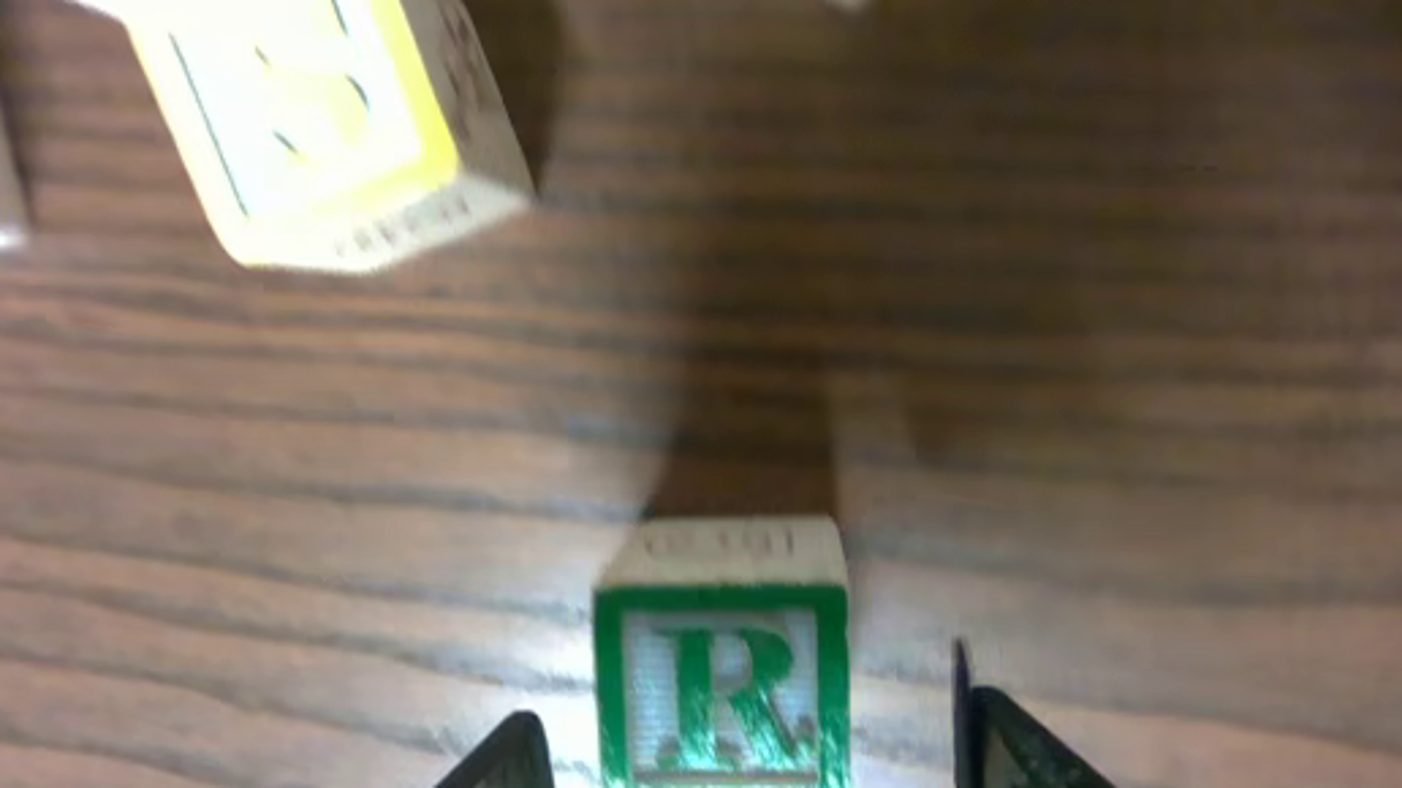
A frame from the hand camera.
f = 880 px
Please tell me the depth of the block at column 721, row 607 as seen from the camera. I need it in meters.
0.109 m
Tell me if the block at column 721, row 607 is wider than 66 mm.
no
